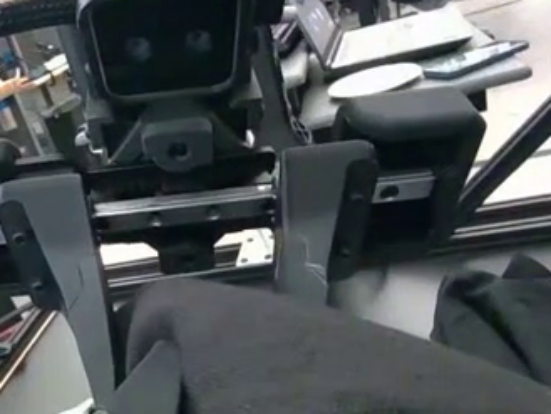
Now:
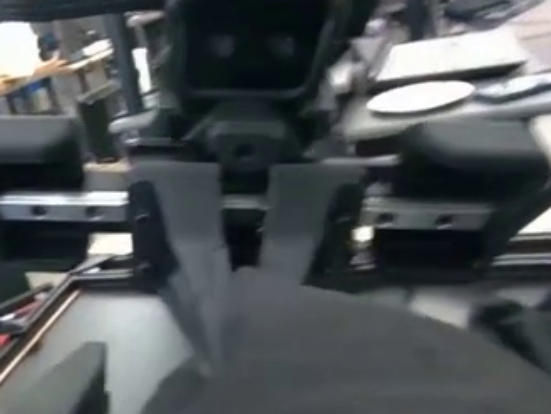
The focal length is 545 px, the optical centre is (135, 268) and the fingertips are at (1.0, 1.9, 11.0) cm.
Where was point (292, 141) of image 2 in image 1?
[224, 134]
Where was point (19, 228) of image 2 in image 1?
out of view
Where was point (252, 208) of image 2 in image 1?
[196, 206]
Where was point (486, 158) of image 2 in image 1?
[417, 125]
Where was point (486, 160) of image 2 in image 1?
[418, 127]
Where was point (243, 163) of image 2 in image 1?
[180, 162]
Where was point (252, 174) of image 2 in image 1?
[192, 172]
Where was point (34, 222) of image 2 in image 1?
out of view
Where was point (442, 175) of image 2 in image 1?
[383, 148]
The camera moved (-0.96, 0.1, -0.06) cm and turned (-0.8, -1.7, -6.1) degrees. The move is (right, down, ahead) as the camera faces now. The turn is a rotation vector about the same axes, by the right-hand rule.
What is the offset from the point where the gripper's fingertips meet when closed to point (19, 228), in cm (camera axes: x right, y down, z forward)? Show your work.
In image 1: out of view, so can't triangulate
Depth by eye ≈ 20.3 cm
Right of the camera = (x - centre x) · depth / focal length = (19 - 135) · 20.3 / 545 = -4.3 cm
Down from the camera = (y - centre y) · depth / focal length = (228 - 268) · 20.3 / 545 = -1.5 cm
From the fingertips = (right, down, depth) - fingertips = (-4.3, -1.5, 20.3) - (1.0, 1.9, 11.0) = (-5.3, -3.4, 9.3) cm
Is that point where the fingertips would close? no
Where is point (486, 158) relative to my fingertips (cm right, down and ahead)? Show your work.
In image 1: (417, 125)
Lens distortion: small
Corrected for the turn = (417, 125) rotated by (0.8, 1.7, 6.1) degrees = (453, 147)
Parallax in x = 453 - 486 = -33 px
Pixels from centre = 453 - 135 = 318 px
Depth = (focal length · move right - pixels from centre · move ahead) / parallax = (545 · (-0.96) - 318 · (-0.06)) / (-33) = (-523.2 - (-19.08)) / (-33) = -504.12 / (-33) = 15.3 cm
Right of the camera = (x - centre x) · depth / focal length = (486 - 135) · 15.3 / 545 = 9.9 cm
Down from the camera = (y - centre y) · depth / focal length = (158 - 268) · 15.3 / 545 = -3.1 cm
From the fingertips = (right, down, depth) - fingertips = (9.9, -3.1, 15.3) - (1.0, 1.9, 11.0) = (8.9, -5.0, 4.3) cm
Is that point where the fingertips would close? no
